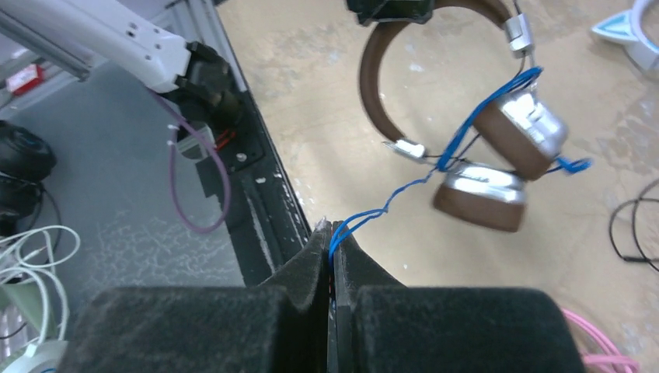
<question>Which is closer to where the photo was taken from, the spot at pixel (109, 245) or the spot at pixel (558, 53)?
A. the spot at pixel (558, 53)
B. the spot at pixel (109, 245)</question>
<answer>A. the spot at pixel (558, 53)</answer>
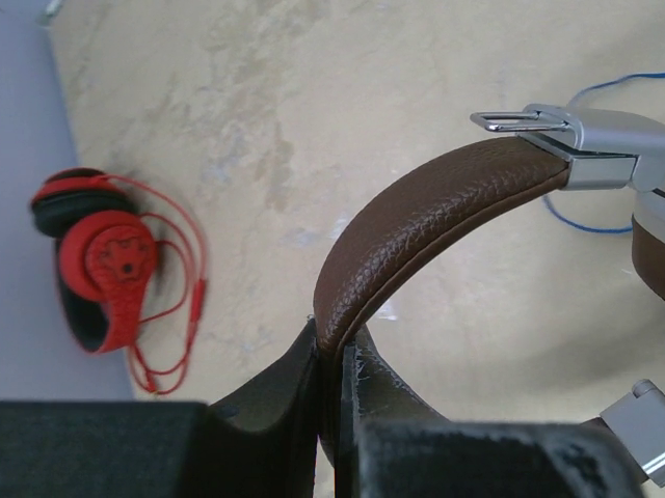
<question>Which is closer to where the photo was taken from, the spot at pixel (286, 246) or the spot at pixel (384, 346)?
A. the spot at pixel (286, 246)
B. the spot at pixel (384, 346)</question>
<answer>B. the spot at pixel (384, 346)</answer>
